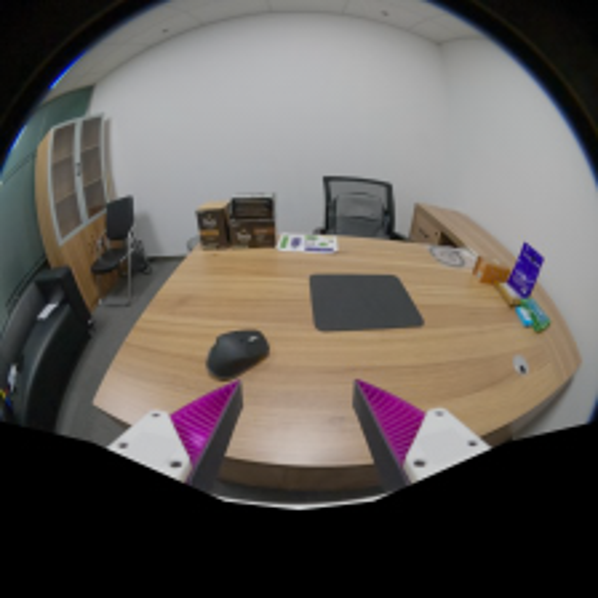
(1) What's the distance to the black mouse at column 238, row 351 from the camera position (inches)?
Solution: Looks like 14.6 inches.
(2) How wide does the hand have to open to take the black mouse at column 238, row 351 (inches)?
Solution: roughly 2.7 inches
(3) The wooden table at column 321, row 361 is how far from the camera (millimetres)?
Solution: Maybe 406 millimetres.
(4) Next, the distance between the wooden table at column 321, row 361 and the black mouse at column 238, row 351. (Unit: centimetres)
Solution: Looks like 14.6 centimetres.
